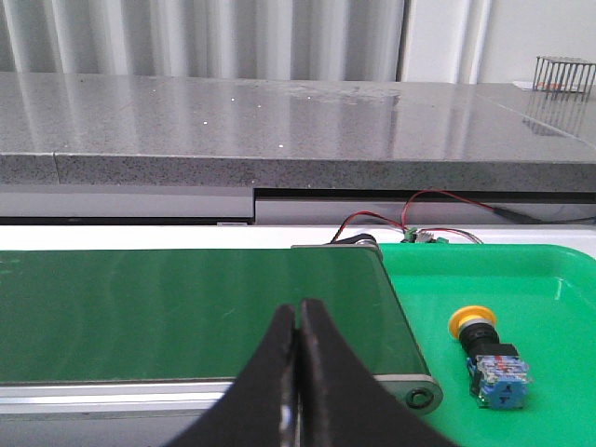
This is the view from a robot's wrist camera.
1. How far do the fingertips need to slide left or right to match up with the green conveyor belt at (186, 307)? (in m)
0.080m left.
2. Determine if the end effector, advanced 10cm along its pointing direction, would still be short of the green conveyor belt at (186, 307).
Yes.
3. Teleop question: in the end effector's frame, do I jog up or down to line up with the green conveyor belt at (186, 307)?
Down.
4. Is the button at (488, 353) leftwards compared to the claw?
No.
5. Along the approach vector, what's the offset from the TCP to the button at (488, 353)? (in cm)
18.1cm.
